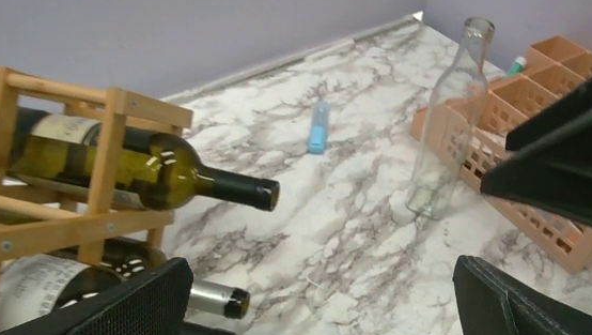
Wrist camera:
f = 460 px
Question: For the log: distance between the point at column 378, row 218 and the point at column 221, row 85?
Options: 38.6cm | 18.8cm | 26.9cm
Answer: 38.6cm

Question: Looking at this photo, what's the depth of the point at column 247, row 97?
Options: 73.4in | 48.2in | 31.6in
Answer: 31.6in

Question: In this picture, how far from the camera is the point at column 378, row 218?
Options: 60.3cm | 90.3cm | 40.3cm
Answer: 60.3cm

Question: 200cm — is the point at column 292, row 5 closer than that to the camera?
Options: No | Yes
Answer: Yes

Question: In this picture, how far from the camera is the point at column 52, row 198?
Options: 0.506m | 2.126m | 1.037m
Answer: 0.506m

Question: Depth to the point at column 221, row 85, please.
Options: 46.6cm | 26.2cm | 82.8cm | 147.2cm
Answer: 82.8cm

